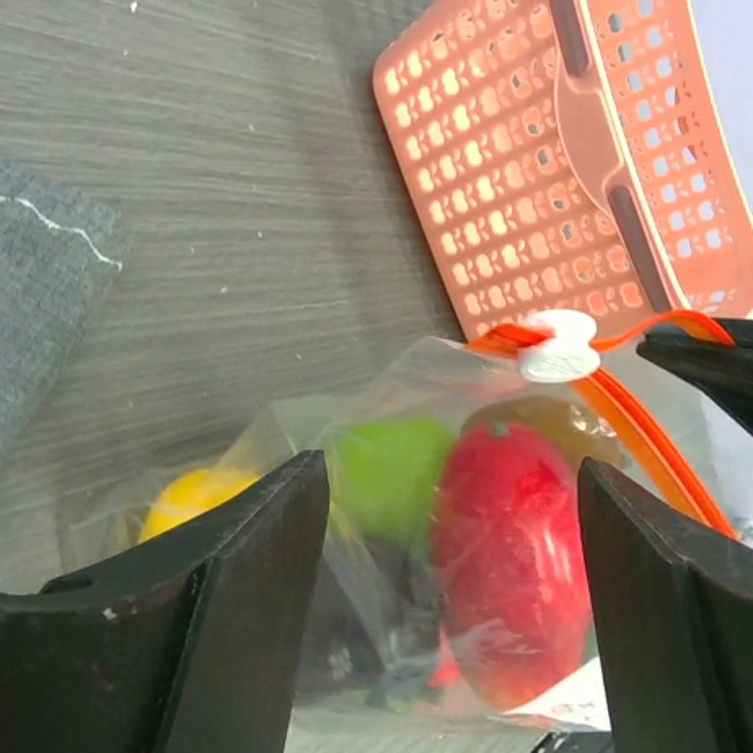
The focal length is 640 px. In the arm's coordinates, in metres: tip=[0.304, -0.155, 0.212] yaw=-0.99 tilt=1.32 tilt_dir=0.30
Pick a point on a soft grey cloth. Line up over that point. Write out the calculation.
Soft grey cloth: at (30, 253)
Where the gripper would land: (121, 525)
Error right in the picture ≈ -0.059 m
Error up in the picture ≈ 0.100 m
Picture right, in the arm's axes = (cos(yaw), sin(yaw)) = (cos(-0.99), sin(-0.99)) = (0.549, -0.836)
Picture up, in the arm's axes = (-sin(yaw), cos(yaw)) = (0.836, 0.549)
Move = error right × picture right + error up × picture up = -0.059 × (0.549, -0.836) + 0.100 × (0.836, 0.549) = (0.051, 0.104) m
Target = tip + move = (0.304, -0.155) + (0.051, 0.104) = (0.355, -0.051) m
Distance to move = √(0.051² + 0.104²) = 0.116 m
Lined up before moving (within 0.02 m)? 0.116 ≥ 0.02, so no
